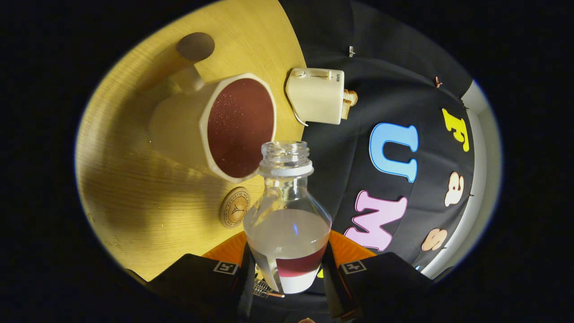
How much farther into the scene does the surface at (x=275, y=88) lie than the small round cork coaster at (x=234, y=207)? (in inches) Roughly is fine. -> About 3 inches
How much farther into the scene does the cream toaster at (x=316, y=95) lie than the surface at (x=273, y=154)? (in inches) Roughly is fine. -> About 10 inches
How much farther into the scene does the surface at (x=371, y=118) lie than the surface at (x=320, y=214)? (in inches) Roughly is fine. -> About 21 inches
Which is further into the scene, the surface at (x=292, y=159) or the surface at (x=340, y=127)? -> The surface at (x=340, y=127)
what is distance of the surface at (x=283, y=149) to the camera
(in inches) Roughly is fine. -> About 3 inches
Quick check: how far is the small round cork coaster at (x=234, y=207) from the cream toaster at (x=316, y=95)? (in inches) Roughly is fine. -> About 14 inches
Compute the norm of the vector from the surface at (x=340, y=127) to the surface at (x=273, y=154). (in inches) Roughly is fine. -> About 27 inches
